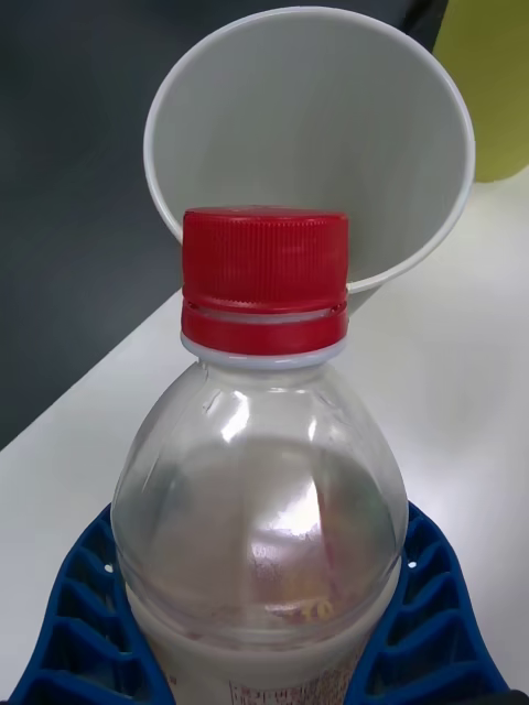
How far from the camera would you say the point at <335, 68> is?
(a) 322 mm
(b) 119 mm
(c) 529 mm
(d) 196 mm
(a) 322 mm
Less than 560 mm between the lens and the gray bin at <319, 142>?
(a) Yes
(b) No
(a) Yes
How far away does the point at <108, 487> sit from the point where this was shot?
(a) 446 mm
(b) 312 mm
(c) 637 mm
(d) 218 mm
(a) 446 mm
please estimate depth for the point at <298, 15>
(a) 683 mm
(b) 291 mm
(c) 446 mm
(d) 1045 mm
(b) 291 mm
How far away from the viewer does the point at <239, 76> sit?
(a) 206 mm
(b) 133 mm
(c) 319 mm
(d) 86 mm
(c) 319 mm
